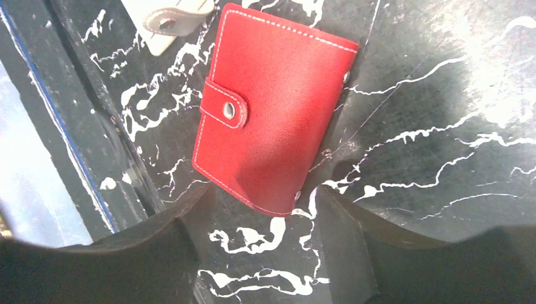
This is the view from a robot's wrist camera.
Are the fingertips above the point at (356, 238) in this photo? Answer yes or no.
Yes
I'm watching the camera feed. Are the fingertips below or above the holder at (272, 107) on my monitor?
Below
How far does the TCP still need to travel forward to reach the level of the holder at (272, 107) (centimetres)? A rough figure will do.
3
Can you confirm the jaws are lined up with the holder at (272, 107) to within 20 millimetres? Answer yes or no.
No
